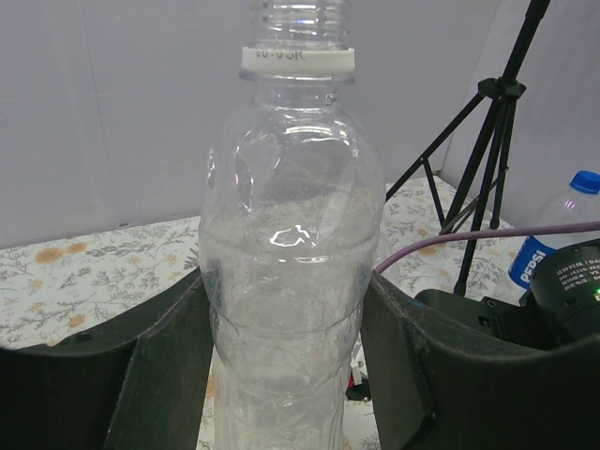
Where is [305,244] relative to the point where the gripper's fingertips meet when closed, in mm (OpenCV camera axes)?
(5, -14, -55)

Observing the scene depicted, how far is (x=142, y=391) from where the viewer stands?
72 millimetres

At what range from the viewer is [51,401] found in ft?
0.164

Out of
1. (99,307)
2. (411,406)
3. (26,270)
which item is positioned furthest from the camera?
(26,270)

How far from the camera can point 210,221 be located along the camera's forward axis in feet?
0.337

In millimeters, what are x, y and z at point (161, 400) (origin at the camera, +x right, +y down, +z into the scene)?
(-30, 39, 82)

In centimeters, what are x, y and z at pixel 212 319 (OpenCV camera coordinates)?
(-2.7, 3.0, 12.3)

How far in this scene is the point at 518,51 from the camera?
0.504m

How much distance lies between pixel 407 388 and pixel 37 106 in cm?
62.0

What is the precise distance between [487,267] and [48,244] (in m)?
0.764

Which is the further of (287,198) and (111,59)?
(111,59)

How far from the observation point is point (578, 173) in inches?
17.60

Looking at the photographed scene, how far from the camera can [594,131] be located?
65.4 centimetres

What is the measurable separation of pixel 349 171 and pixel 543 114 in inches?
32.36

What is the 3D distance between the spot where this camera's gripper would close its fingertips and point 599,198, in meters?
0.483

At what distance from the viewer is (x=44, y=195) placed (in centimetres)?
58.4

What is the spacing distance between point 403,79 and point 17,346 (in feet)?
2.626

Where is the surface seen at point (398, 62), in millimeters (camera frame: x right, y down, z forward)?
(215, -336, 740)

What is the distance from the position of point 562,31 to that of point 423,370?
850 millimetres

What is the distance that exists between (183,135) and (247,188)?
58.7 centimetres

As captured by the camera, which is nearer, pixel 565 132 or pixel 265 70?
pixel 265 70

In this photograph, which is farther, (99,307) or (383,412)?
(99,307)

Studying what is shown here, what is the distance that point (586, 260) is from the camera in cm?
21.0

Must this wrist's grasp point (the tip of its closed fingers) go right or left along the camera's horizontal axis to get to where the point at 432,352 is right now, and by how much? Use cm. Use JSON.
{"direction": "right", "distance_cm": 2.8}

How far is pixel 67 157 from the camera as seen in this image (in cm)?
57.0

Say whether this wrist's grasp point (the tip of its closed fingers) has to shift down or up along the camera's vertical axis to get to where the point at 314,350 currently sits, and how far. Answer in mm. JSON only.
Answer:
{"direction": "down", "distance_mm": 18}

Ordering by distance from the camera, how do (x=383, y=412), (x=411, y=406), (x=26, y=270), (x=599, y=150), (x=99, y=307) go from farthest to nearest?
(x=599, y=150), (x=26, y=270), (x=99, y=307), (x=383, y=412), (x=411, y=406)
